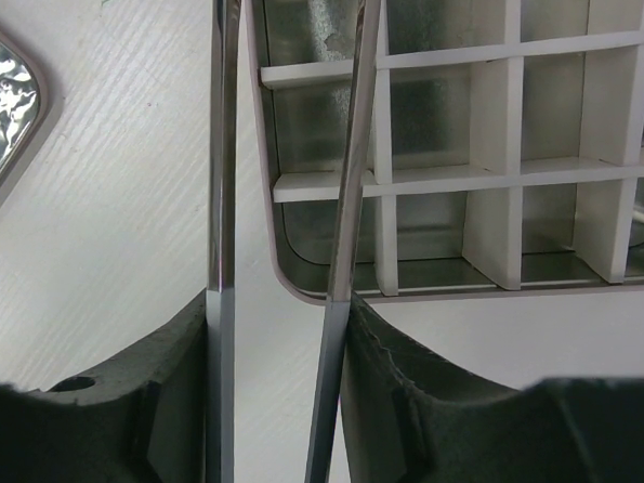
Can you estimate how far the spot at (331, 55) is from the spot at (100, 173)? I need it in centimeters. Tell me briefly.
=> Around 13.0 cm.
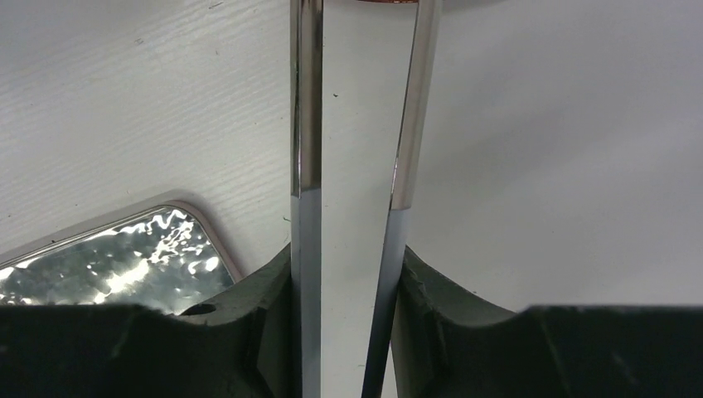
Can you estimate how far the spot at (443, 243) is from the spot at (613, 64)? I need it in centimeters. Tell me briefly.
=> Around 13.5 cm.
